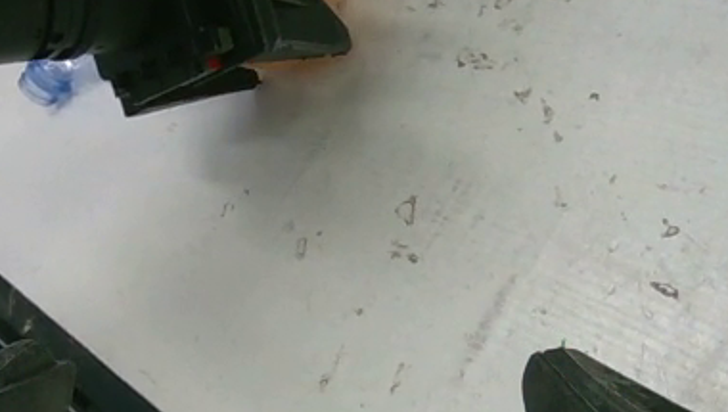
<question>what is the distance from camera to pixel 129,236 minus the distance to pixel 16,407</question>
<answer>36.8 cm</answer>
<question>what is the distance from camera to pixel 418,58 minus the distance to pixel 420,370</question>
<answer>7.3 cm</answer>
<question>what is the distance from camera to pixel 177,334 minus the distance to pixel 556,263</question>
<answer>9.6 cm</answer>
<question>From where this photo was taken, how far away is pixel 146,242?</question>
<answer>47.8 cm</answer>
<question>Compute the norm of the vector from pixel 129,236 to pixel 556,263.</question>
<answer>26.4 cm</answer>
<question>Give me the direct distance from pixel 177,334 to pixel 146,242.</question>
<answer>6.9 cm</answer>
